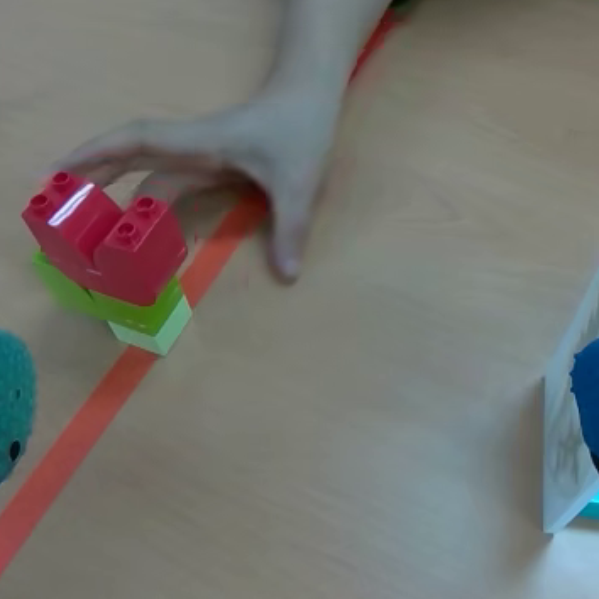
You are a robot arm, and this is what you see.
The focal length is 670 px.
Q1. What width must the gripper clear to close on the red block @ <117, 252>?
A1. 1.8 in

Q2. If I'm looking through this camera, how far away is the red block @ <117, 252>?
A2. 11.8 in

